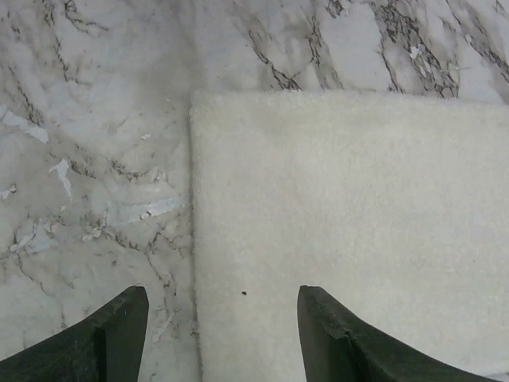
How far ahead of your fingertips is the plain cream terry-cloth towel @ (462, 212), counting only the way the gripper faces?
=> 86 millimetres
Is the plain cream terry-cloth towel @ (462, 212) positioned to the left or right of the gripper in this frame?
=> Right
